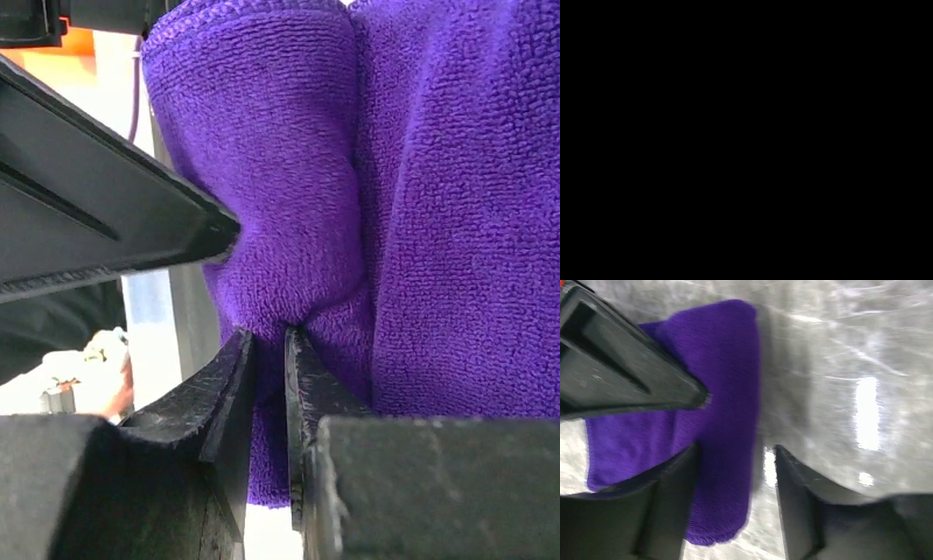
estimated depth of the purple towel at pixel 717,367: 13.7 centimeters
the purple towel at pixel 717,367 / point 814,428 distance: 8.4 centimeters
measured depth of point 900,329: 14.1 centimeters
depth of point 819,399: 16.3 centimeters
point 814,428 distance from viewpoint: 16.9 centimeters
point 837,469 depth: 17.1 centimeters
distance from point 837,469 to point 900,329: 10.2 centimeters
